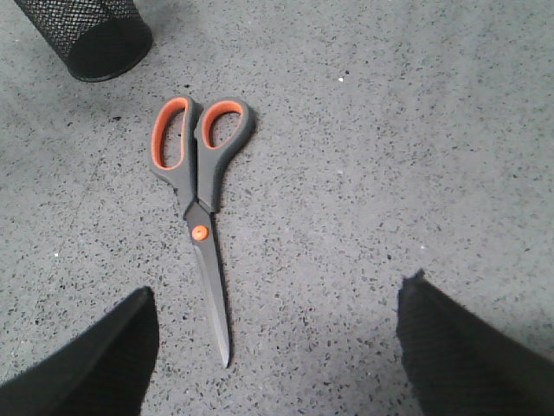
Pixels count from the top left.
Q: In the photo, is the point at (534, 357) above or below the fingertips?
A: Below.
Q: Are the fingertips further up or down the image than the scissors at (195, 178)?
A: Down.
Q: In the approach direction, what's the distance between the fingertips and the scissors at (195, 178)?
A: 176 mm.
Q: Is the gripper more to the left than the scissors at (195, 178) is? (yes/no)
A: No.
